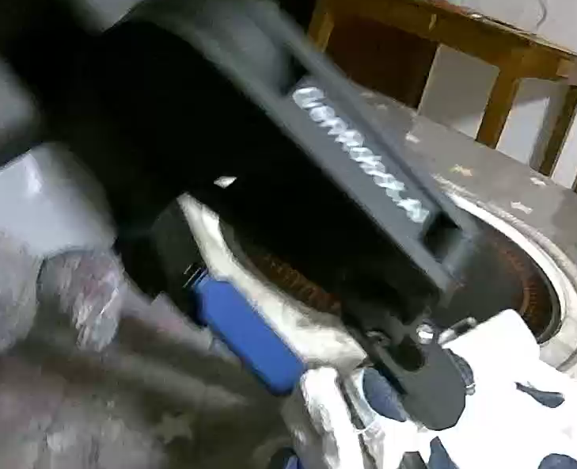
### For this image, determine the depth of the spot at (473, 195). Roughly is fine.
roughly 52 cm

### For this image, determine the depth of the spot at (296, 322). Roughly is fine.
roughly 29 cm

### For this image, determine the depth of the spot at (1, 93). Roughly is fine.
roughly 11 cm

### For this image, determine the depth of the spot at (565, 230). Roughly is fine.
roughly 50 cm

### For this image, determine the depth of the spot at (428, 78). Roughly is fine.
roughly 255 cm

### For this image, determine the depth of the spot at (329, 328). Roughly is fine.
roughly 29 cm

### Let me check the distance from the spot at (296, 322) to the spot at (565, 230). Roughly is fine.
roughly 33 cm

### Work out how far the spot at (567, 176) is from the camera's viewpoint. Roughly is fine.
roughly 219 cm

